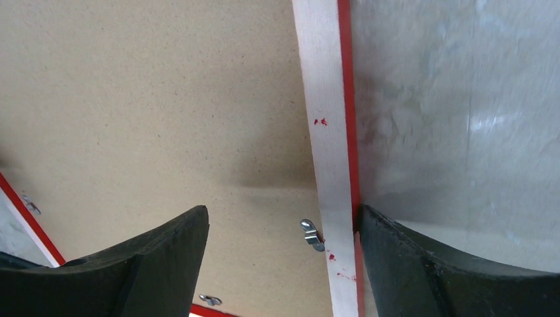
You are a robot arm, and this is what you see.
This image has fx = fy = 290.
Q1. whats the distance to the metal clip at <314, 238> from the gripper fingers
(in inches) Format: JSON
A1. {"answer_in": 1.5}

